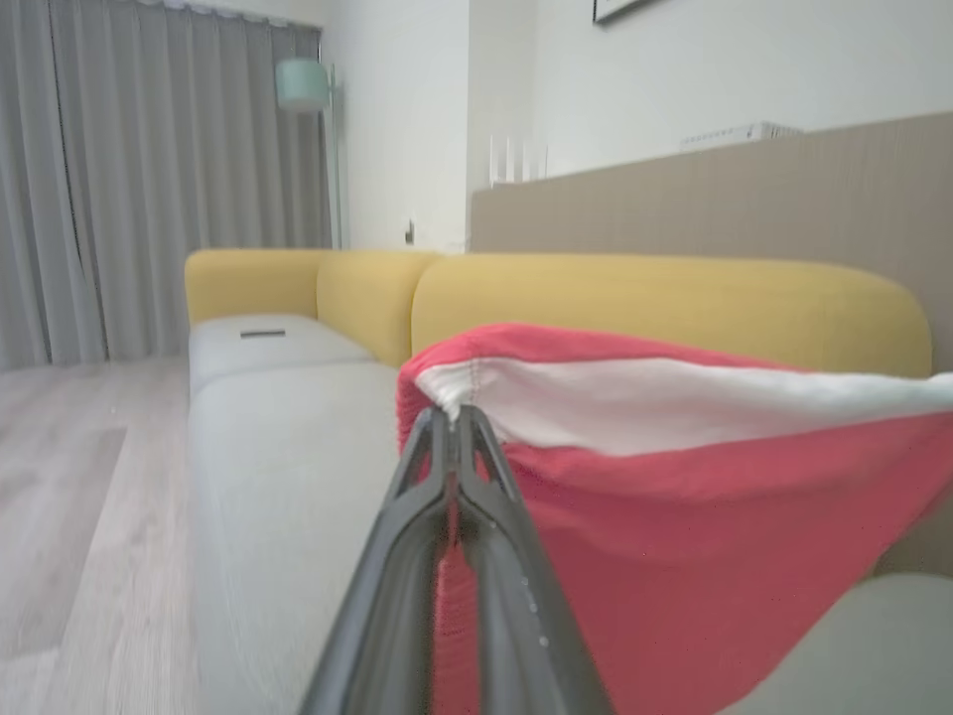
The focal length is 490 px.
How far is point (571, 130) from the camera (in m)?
1.597
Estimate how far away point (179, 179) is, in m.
2.932
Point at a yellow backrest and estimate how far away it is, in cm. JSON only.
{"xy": [812, 316], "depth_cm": 54.3}
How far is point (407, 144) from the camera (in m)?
2.098
